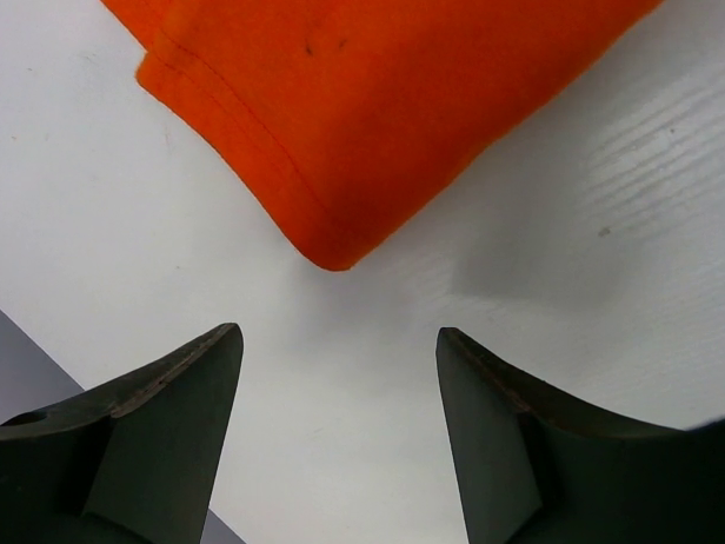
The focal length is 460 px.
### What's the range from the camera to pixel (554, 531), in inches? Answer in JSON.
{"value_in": 2.8}

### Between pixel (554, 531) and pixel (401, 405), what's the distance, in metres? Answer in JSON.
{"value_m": 0.131}

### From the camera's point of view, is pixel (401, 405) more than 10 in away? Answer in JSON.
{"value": false}

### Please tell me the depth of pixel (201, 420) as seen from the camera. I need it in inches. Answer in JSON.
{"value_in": 4.5}

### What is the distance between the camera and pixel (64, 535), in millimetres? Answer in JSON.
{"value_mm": 63}

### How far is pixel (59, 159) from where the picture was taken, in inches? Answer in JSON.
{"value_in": 7.6}

